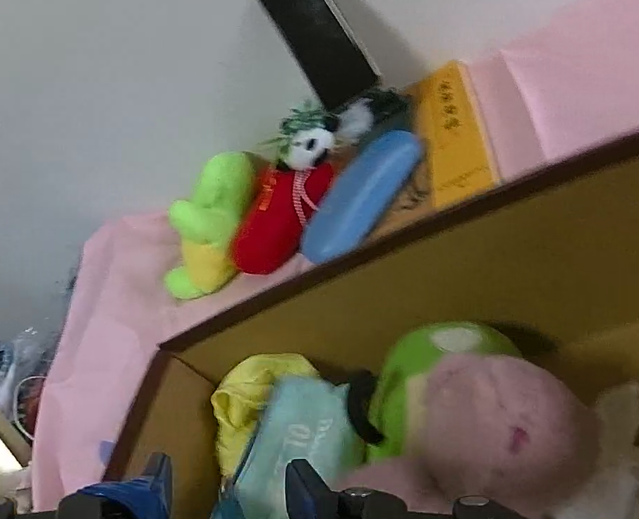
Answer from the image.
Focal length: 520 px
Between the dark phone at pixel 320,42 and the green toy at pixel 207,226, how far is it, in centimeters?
23.1 centimeters

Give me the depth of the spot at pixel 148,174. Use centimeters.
72.0 centimeters

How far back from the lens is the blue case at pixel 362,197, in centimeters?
44.5 centimeters

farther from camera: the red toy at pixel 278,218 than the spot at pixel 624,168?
yes

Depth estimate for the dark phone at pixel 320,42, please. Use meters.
0.513 meters

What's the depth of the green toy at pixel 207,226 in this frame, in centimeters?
56.0 centimeters

